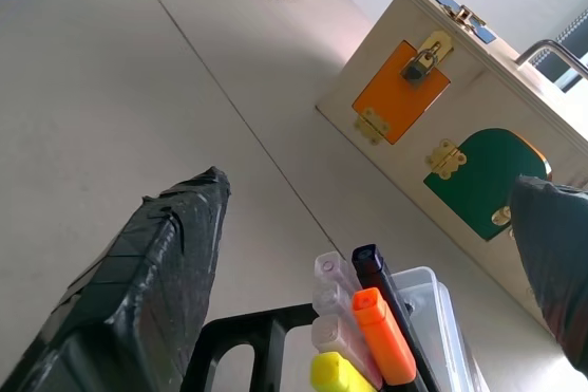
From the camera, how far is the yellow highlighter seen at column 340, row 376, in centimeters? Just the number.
9.6

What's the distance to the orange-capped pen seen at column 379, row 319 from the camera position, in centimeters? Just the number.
10.4

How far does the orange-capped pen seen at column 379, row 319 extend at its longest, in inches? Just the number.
1.1

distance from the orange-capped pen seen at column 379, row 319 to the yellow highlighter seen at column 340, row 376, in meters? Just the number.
0.016

